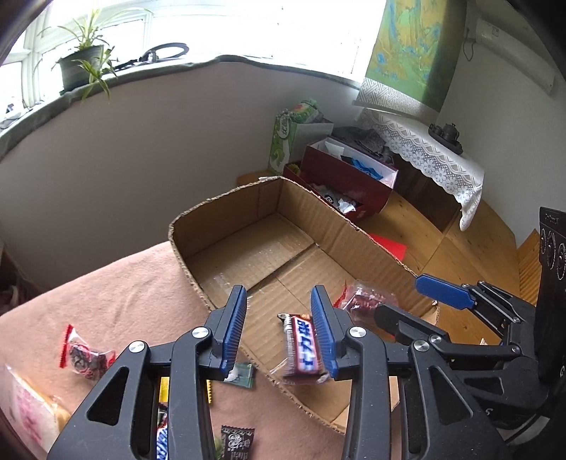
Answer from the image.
Q: Estimate the real-world distance between point [279, 154] and point [413, 82]. Say it as you would aloud.
A: one hundred eight centimetres
Q: Given point [401, 265] and point [413, 82], return the one closer to the camera.
A: point [401, 265]
Q: Please tell me the depth of point [289, 267] as seen from the camera. Say it as you would aloud.
A: twenty-six centimetres
Q: Does point [335, 375] lie farther from the camera than point [279, 154]?
A: no
Q: distance from camera to point [122, 173]? Say it as you would aloud.
A: fifty centimetres
